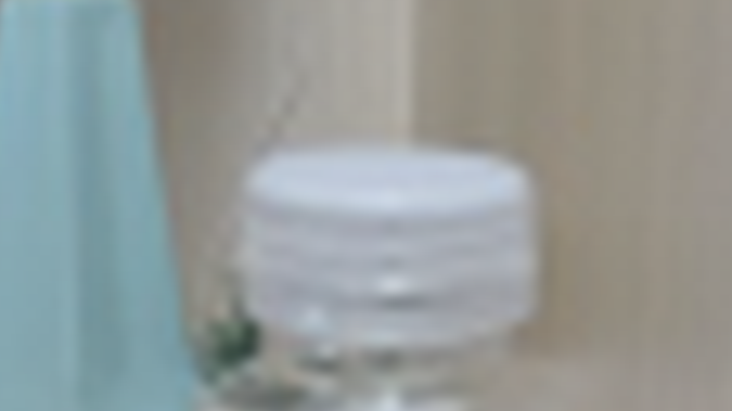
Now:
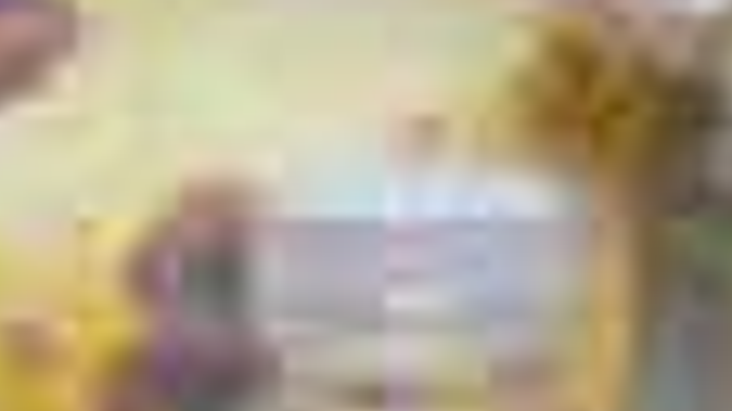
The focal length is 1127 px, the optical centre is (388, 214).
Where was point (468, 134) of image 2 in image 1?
out of view
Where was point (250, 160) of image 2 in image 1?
out of view
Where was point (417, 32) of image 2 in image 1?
out of view
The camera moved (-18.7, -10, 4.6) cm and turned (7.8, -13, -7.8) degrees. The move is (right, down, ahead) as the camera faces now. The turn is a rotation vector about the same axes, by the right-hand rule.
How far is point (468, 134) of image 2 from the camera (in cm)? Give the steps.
In image 1: out of view, so can't triangulate
Estimated depth: about 45.4 cm
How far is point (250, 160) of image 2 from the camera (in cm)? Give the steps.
In image 1: out of view, so can't triangulate
Estimated depth: about 45.4 cm
